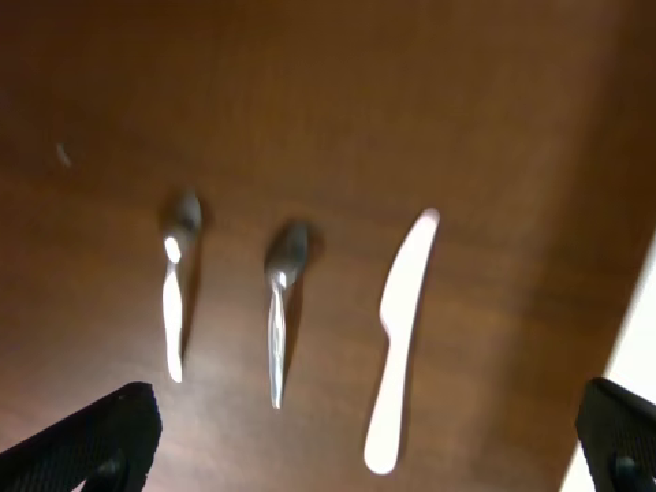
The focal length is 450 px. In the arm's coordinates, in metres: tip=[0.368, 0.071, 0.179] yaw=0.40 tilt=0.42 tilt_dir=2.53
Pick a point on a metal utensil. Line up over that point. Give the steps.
Metal utensil: pixel (183, 230)
Going straight down, the gripper lands at: (439, 272)
Error right in the image ≈ -0.177 m
Error up in the image ≈ 0.023 m
Image right, in the arm's axes = (cos(yaw), sin(yaw)) = (cos(0.40), sin(0.40)) = (0.921, 0.389)
Image up, in the arm's axes = (-sin(yaw), cos(yaw)) = (-0.389, 0.921)
Move = error right · image right + error up · image up = -0.177 · (0.921, 0.389) + 0.023 · (-0.389, 0.921) = (-0.172, -0.048) m
Goal = tip + move = (0.368, 0.071) + (-0.172, -0.048) = (0.196, 0.023) m
Length of the move = √((-0.172)² + (-0.048)²) = 0.179 m
Lined up to begin with (within 0.02 m)? 0.179 ≥ 0.02, so no
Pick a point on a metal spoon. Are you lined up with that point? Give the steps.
Metal spoon: pixel (290, 252)
Going straight down, the gripper lands at: (439, 272)
Error right in the image ≈ -0.098 m
Error up in the image ≈ 0.010 m
Image right, in the arm's axes = (cos(yaw), sin(yaw)) = (cos(0.40), sin(0.40)) = (0.921, 0.389)
Image up, in the arm's axes = (-sin(yaw), cos(yaw)) = (-0.389, 0.921)
Move = error right · image right + error up · image up = -0.098 · (0.921, 0.389) + 0.010 · (-0.389, 0.921) = (-0.094, -0.029) m
Goal = tip + move = (0.368, 0.071) + (-0.094, -0.029) = (0.274, 0.042) m
Length of the move = √((-0.094)² + (-0.029)²) = 0.098 m
Lined up (within 0.02 m)? 0.098 ≥ 0.02, so no
